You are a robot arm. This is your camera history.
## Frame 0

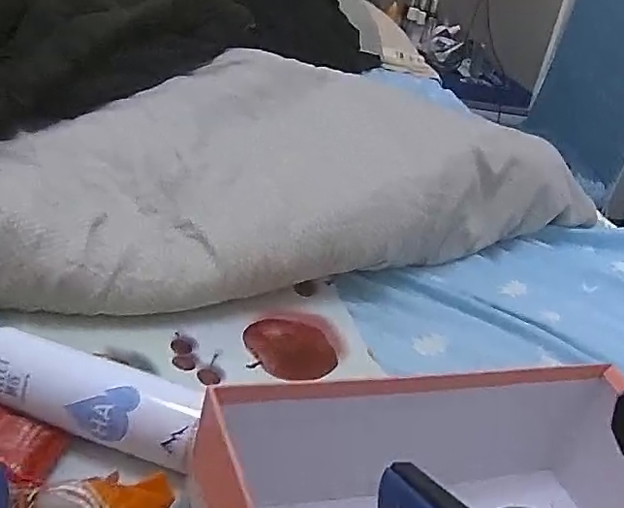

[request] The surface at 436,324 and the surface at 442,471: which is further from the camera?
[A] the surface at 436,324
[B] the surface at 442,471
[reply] A
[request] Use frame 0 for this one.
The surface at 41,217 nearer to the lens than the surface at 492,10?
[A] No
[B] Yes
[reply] B
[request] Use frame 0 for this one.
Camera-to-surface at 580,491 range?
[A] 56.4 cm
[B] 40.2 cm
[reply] A
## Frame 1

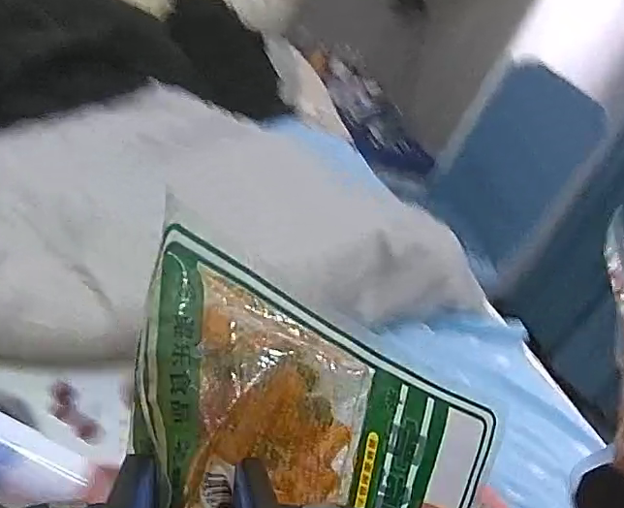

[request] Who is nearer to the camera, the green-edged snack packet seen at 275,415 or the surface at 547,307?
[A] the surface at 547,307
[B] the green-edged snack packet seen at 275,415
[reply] B
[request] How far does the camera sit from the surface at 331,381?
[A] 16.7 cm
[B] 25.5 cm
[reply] A
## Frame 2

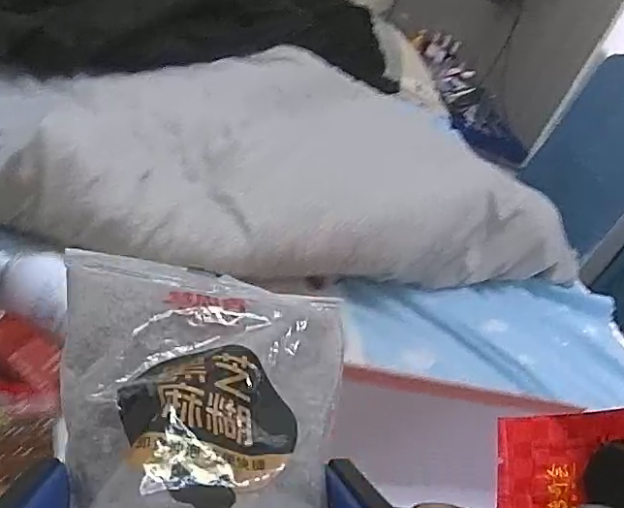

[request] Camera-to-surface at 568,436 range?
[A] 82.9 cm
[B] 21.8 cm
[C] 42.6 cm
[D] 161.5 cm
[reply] B
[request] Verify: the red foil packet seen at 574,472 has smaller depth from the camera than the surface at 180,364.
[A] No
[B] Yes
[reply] A
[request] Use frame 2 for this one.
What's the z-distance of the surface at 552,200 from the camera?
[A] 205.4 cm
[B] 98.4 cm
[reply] A
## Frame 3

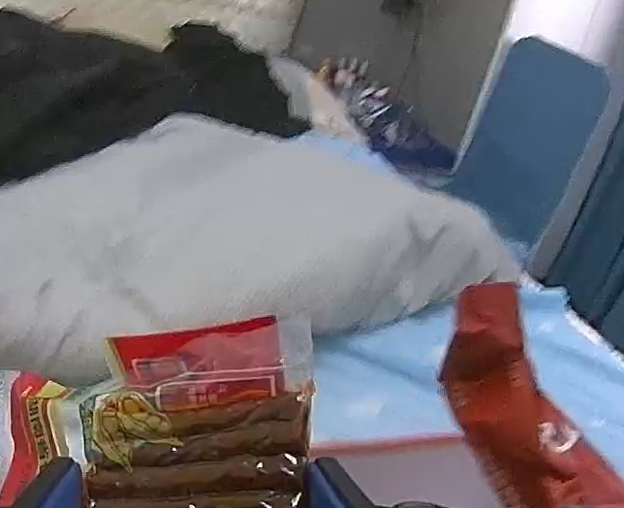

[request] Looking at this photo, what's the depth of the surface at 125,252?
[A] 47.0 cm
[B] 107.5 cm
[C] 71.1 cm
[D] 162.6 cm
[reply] C
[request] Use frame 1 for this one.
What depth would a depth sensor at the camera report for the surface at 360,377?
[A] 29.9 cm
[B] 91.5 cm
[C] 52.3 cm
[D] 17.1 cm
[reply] D
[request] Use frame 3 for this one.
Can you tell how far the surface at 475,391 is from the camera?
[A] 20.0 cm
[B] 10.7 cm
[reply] A
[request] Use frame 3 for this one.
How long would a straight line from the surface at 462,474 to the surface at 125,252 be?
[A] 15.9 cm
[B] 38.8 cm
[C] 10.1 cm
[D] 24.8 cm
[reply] B
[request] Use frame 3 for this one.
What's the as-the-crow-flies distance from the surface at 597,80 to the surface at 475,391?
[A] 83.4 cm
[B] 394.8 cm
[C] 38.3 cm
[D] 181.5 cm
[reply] D
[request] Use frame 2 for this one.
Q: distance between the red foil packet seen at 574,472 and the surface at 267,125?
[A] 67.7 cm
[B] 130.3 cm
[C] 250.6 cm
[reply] A
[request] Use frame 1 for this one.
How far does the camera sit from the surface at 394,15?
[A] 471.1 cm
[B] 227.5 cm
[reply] B
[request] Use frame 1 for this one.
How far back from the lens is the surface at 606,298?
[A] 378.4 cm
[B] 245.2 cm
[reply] B
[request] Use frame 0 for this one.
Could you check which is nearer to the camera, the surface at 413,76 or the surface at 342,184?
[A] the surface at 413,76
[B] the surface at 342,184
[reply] B
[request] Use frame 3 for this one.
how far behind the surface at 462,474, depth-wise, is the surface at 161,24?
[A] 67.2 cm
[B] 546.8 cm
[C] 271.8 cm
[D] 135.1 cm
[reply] D
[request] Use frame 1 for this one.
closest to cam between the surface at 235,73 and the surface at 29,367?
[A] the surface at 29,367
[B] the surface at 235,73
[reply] A
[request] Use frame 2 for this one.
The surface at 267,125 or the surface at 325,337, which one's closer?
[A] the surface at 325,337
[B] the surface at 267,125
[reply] A
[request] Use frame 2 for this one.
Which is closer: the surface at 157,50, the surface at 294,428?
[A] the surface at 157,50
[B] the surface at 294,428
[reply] B
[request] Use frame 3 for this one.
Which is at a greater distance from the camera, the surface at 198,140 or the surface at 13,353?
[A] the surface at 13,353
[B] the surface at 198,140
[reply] B
